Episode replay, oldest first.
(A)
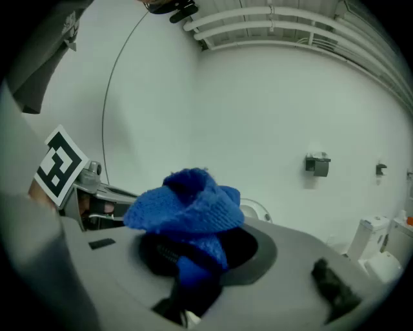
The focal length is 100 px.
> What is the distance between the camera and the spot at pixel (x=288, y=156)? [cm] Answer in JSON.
{"result_cm": 58.6}
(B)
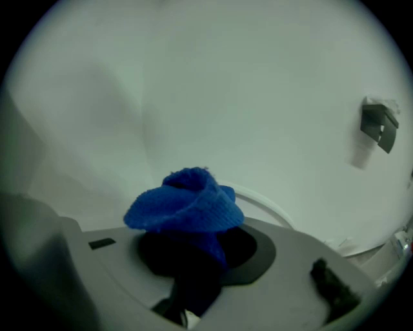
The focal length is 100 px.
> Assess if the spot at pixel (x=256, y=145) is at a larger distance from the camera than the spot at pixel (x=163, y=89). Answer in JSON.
{"result": false}
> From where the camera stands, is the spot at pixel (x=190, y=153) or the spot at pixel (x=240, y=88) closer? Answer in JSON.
{"result": "spot at pixel (x=240, y=88)"}
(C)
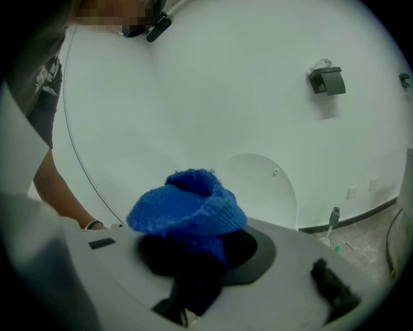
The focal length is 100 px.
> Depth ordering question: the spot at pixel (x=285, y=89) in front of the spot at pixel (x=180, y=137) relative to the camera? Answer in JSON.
{"result": true}
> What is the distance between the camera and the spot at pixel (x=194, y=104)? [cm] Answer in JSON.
{"result_cm": 65.5}
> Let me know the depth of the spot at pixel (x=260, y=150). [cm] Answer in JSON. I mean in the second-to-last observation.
{"result_cm": 29.4}
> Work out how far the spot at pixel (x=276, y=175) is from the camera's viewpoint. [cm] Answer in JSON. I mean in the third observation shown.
{"result_cm": 28.1}
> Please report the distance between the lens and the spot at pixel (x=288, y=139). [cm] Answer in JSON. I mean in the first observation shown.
{"result_cm": 58.7}
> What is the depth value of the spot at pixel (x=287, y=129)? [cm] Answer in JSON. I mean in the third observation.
{"result_cm": 40.9}
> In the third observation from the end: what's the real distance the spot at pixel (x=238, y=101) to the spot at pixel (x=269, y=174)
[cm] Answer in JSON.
{"result_cm": 66.5}
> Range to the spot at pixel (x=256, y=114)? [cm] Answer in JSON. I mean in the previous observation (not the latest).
{"result_cm": 26.3}
